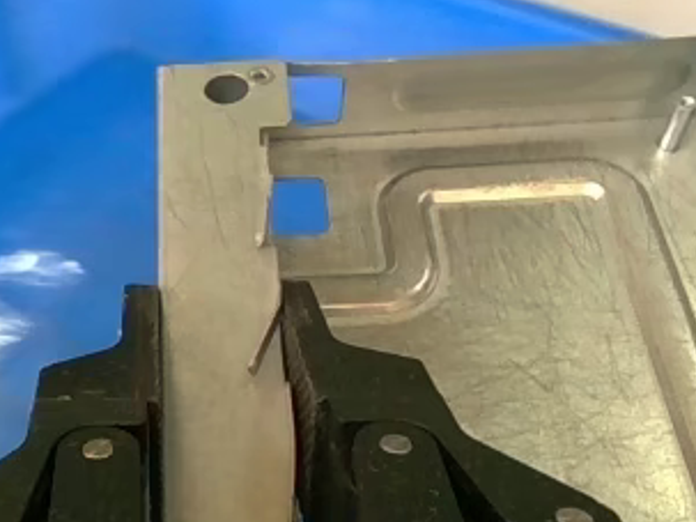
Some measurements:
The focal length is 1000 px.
the surface at (497, 129) z distance from camera: 21.7 centimetres
the surface at (111, 415) distance from viewpoint: 12.6 centimetres
the surface at (609, 95) distance from lens: 21.7 centimetres
